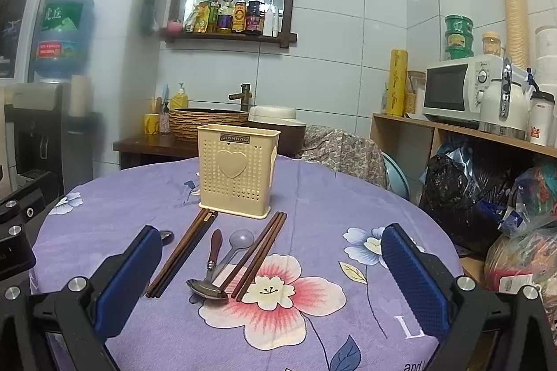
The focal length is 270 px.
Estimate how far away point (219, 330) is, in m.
0.216
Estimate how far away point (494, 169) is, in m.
0.620
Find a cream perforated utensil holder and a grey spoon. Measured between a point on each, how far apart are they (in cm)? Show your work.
Cream perforated utensil holder: pixel (238, 157), depth: about 46.2 cm
Grey spoon: pixel (240, 239), depth: about 38.0 cm
Difference across the image: about 11.8 cm
Depth difference = 46.2 - 38.0 = 8.2 cm
Distance = sqrt(difference across the image^2 + depth difference^2) = sqrt(11.8^2 + 8.2^2) = 14.4 cm
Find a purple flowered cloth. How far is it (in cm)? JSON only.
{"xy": [323, 346], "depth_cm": 20.2}
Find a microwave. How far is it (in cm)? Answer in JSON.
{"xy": [455, 84], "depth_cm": 86.7}
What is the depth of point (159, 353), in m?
0.173
